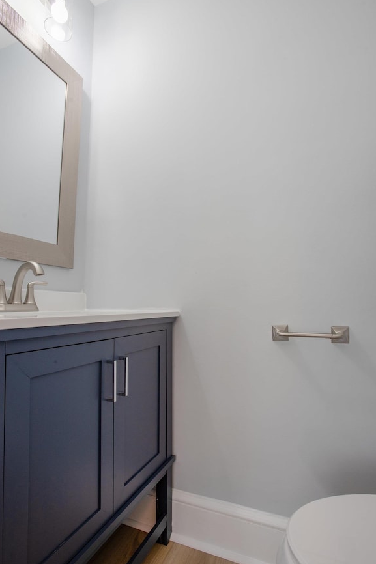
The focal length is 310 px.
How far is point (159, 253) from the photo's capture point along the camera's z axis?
4.56 ft

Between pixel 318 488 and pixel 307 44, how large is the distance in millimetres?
1633

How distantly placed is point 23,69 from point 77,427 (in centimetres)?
133

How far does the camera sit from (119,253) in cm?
148

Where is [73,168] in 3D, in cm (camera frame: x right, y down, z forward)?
(-54, -53, 148)

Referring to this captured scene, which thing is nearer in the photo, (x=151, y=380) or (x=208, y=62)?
(x=151, y=380)

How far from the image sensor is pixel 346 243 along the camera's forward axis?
1.09 m

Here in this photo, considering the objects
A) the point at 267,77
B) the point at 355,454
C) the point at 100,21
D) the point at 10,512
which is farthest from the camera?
the point at 100,21

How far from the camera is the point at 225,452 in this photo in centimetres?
121

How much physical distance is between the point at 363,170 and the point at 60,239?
1.24 m

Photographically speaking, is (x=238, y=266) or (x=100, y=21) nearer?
(x=238, y=266)

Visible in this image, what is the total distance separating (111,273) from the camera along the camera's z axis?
1.49 metres

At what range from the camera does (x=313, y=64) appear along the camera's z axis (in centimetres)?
118

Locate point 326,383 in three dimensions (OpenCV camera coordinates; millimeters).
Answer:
(491, 361, 1079)

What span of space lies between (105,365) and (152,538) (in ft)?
2.43

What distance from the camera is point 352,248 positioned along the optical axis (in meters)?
1.08

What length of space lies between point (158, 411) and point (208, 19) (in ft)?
5.48

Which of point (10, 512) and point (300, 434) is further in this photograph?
point (300, 434)

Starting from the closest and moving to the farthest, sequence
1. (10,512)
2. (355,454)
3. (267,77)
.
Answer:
(10,512), (355,454), (267,77)

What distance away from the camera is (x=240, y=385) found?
3.94 feet

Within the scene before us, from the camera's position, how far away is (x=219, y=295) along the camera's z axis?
1.26 m

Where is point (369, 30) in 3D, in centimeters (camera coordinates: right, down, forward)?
(64, -89, 111)

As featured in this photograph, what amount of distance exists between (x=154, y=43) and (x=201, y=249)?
1030 millimetres
